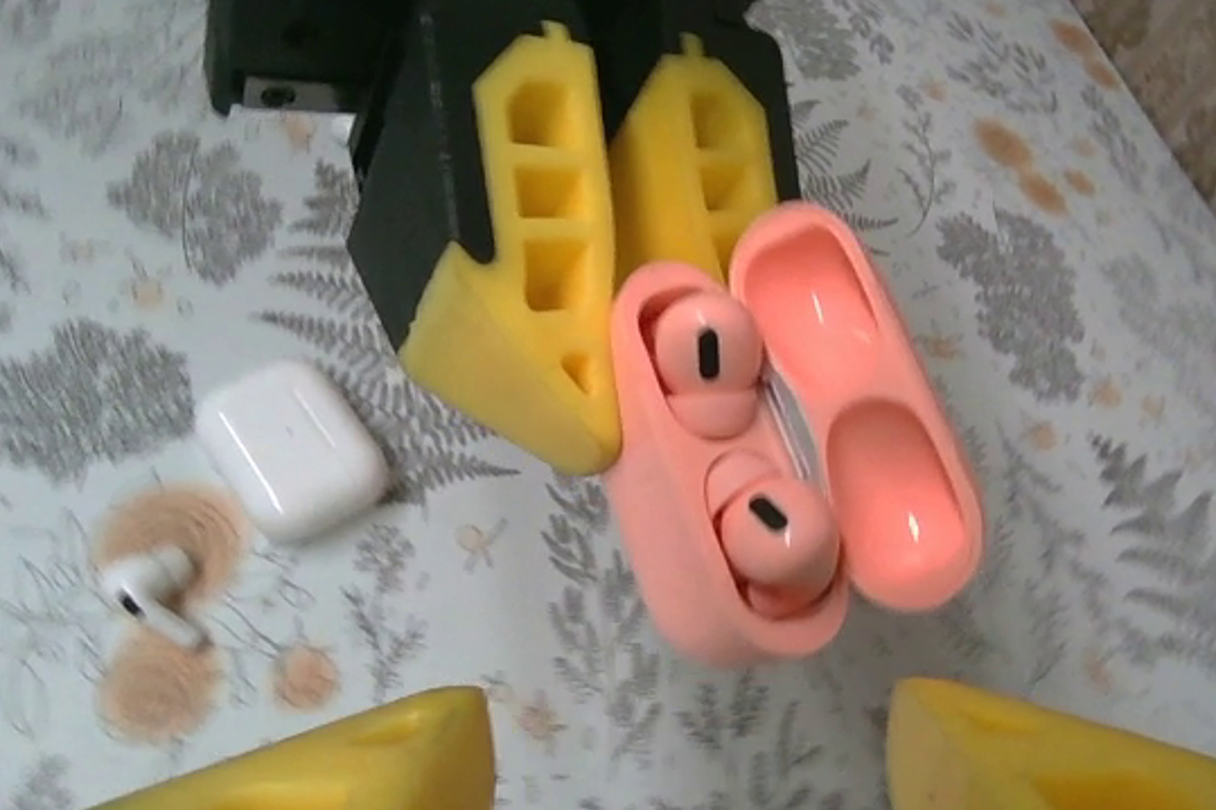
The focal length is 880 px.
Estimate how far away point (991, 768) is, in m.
0.070
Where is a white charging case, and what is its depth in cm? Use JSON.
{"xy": [280, 434], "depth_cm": 27.5}
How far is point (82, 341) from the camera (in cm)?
29.0
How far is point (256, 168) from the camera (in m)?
0.350
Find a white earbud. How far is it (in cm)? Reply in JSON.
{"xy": [141, 583], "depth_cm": 24.5}
